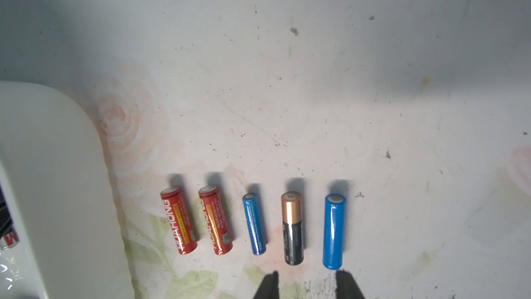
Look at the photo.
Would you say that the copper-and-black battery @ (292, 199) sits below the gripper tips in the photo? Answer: No.
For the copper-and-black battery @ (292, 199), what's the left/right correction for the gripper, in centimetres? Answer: 0.6 cm left, approximately.
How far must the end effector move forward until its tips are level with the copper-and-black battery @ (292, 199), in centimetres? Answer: I'd say 6.6 cm.
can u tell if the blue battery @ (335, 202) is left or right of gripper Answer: I'd say right.
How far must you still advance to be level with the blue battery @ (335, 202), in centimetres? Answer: The blue battery @ (335, 202) is 6.3 cm ahead.
